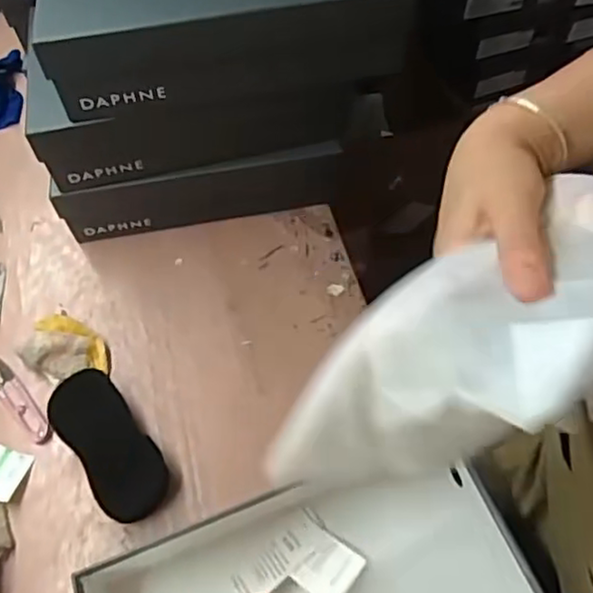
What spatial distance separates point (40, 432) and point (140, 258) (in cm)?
19.6

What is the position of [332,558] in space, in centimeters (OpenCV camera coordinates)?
(2.3, 18.9, 54.3)

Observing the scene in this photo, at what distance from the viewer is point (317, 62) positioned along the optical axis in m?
0.519

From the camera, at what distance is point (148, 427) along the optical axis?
61.6 cm

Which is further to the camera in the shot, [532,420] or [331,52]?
[331,52]

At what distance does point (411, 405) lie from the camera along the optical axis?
0.312 metres

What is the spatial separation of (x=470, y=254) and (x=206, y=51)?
0.874 feet

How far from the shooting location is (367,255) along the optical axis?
1409mm

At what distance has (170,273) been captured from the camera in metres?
0.688

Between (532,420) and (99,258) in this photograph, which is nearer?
(532,420)

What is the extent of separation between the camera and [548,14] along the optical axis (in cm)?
103.5

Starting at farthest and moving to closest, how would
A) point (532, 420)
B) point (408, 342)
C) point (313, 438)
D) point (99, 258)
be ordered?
point (99, 258), point (313, 438), point (408, 342), point (532, 420)

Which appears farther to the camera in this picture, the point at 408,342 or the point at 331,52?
the point at 331,52

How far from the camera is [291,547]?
1.850 ft

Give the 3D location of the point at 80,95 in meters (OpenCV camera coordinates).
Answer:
(-0.181, -0.166, 0.496)

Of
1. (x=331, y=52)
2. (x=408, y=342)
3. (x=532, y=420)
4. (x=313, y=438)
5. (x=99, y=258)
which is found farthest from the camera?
(x=99, y=258)

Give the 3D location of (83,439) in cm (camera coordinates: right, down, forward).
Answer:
(-18.6, 11.8, 57.6)

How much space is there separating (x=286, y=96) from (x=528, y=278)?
305mm

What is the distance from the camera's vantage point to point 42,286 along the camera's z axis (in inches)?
26.41

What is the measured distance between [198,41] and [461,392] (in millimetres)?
327

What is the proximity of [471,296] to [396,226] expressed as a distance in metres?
1.043

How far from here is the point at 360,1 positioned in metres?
0.463

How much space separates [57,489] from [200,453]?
0.419ft
